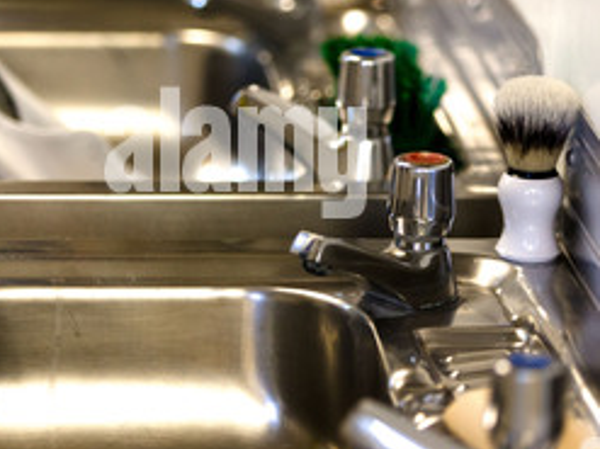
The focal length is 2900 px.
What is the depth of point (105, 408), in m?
1.658
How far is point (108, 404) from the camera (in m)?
1.662
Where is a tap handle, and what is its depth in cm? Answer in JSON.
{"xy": [528, 408], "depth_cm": 139.0}
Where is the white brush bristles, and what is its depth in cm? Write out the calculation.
Location: (535, 122)
Opposite edges: (528, 173), (542, 76)
Apparent size = √((542 - 528)² + (173 - 76)²) = 98 px
Actual size ≈ 5.7 cm
Depth = focal length · actual size / apparent size = 2900 · 5.7 / 98 = 168.7 cm
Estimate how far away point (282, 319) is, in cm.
169.3
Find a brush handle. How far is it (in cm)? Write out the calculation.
Location: (530, 219)
Opposite edges: (528, 263), (530, 178)
Apparent size = √((530 - 528)² + (263 - 178)²) = 85 px
Actual size ≈ 5.0 cm
Depth = focal length · actual size / apparent size = 2900 · 5.0 / 85 = 170.6 cm
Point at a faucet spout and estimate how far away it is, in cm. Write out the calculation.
Location: (385, 270)
Opposite edges: (292, 246), (455, 287)
Apparent size = √((455 - 292)² + (287 - 246)²) = 168 px
Actual size ≈ 9.7 cm
Depth = focal length · actual size / apparent size = 2900 · 9.7 / 168 = 167.4 cm
